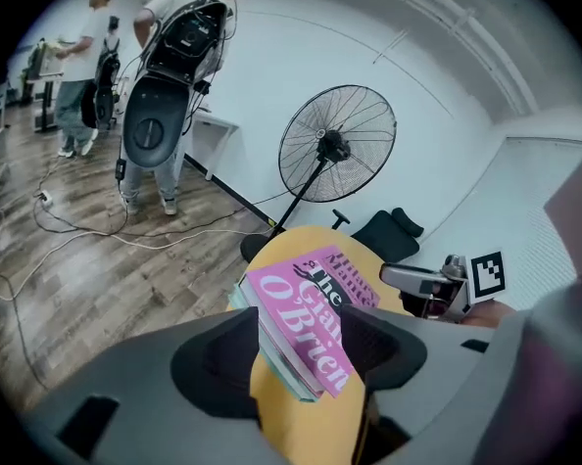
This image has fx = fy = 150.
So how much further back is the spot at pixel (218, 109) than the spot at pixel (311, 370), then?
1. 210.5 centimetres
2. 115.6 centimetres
2. 115.6 centimetres
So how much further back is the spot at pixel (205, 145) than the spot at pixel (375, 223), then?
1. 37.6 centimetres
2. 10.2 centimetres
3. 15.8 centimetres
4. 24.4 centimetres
4. 24.4 centimetres
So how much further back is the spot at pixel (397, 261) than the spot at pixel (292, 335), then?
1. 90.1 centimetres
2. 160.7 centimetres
1. 90.1 centimetres
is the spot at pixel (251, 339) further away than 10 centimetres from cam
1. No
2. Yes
1. No
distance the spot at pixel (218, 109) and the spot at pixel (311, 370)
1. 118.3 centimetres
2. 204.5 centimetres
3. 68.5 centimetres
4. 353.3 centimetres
2. 204.5 centimetres
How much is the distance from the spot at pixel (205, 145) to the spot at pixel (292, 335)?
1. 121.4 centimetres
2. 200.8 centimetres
2. 200.8 centimetres
